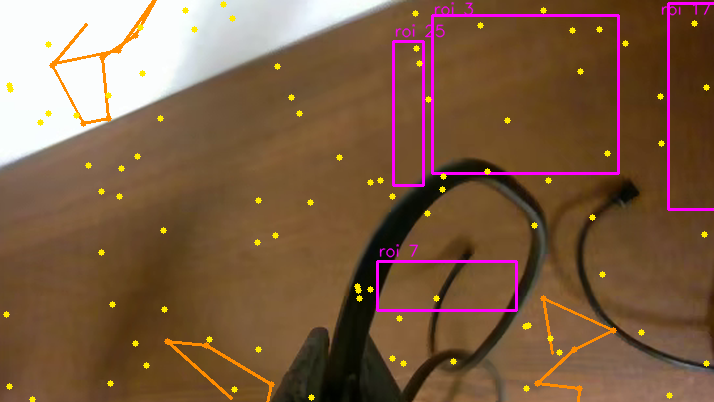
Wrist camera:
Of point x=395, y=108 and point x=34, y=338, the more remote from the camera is point x=34, y=338.
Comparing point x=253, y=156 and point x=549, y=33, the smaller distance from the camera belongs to point x=549, y=33.
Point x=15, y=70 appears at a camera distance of 0.48 meters.
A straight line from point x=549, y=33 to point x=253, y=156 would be 0.35 meters long.
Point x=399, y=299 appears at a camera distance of 0.42 meters.
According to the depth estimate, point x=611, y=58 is 0.40 meters from the camera.
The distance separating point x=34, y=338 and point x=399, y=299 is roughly 0.52 meters.
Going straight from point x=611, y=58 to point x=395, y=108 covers 0.21 meters.
